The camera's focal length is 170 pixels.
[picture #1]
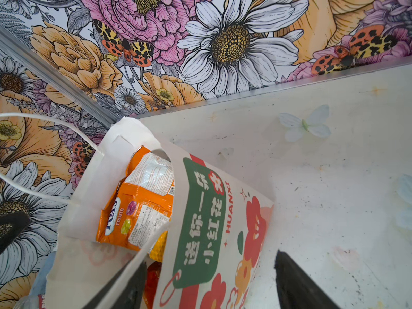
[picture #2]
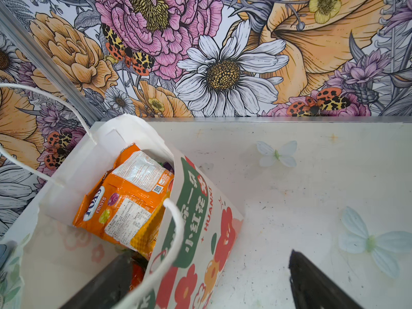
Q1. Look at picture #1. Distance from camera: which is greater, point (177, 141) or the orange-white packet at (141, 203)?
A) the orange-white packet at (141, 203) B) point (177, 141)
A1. B)

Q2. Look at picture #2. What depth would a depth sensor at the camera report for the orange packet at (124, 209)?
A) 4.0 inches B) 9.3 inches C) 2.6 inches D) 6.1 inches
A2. B)

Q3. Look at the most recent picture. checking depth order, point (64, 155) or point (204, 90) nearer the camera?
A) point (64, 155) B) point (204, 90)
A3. B)

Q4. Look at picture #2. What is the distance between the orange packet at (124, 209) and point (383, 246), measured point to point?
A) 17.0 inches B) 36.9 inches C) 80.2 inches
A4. A)

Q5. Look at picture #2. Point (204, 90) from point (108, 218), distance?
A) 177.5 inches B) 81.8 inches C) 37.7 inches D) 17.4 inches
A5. D)

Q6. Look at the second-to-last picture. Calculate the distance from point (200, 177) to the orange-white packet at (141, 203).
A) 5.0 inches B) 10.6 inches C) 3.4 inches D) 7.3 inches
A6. A)

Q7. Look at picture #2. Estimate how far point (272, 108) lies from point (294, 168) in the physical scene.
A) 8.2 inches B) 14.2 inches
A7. A)

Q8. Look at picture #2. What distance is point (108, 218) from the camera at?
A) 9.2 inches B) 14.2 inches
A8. A)

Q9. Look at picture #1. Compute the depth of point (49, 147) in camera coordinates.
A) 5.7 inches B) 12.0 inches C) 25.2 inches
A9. C)

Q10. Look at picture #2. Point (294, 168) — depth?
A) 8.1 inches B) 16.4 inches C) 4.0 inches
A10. B)

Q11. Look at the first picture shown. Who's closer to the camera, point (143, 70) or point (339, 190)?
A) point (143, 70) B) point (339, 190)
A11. B)

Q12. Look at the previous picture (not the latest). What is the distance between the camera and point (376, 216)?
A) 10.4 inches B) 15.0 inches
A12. A)

